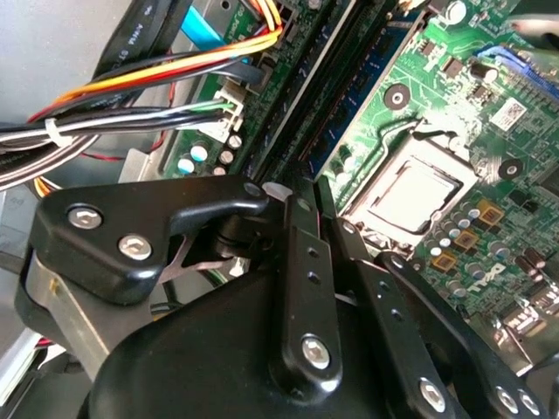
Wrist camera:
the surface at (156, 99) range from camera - 0.172 meters
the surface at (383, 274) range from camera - 0.104 meters
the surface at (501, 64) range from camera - 0.149 meters
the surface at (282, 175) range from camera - 0.169 meters
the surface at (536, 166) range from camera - 0.176 meters
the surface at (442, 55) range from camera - 0.148 meters
